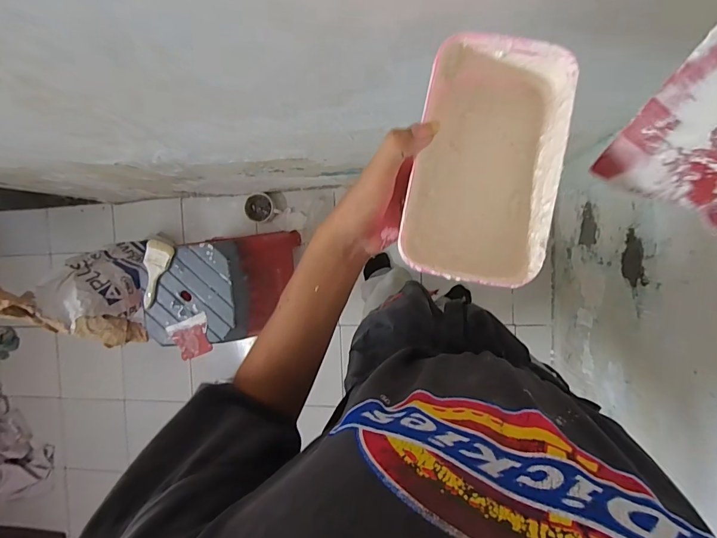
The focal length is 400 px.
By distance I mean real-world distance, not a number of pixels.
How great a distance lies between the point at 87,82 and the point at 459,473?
60.3 cm

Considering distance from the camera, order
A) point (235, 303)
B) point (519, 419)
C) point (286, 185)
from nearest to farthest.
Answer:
point (519, 419), point (235, 303), point (286, 185)

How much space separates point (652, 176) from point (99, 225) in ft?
6.016

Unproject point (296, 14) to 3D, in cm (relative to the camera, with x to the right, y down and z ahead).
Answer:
(-6.2, -25.6, 40.2)

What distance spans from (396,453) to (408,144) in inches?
8.26

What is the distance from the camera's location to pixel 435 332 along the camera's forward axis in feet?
1.610

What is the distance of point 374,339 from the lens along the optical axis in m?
0.566

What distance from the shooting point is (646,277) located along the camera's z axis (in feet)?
2.519

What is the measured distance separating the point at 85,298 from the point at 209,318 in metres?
0.381

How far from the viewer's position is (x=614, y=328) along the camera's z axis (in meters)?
0.912

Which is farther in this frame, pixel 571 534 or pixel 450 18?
pixel 450 18

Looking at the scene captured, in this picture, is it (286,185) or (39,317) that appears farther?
(286,185)

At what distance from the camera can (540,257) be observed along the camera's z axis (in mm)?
298

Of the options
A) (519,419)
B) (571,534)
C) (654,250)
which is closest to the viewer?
(571,534)

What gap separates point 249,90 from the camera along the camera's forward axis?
22.92 inches

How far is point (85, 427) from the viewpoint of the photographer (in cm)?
163.9

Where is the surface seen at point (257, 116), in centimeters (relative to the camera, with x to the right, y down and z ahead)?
(-17.3, -26.2, 68.9)

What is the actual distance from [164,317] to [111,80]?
2.315 ft

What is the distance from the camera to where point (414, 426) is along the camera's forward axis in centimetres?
25.3

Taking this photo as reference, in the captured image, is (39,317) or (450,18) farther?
(39,317)

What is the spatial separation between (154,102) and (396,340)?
511 millimetres

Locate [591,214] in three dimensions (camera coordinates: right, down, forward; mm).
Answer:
(595, -139, 1026)

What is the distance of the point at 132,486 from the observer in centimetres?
27.3
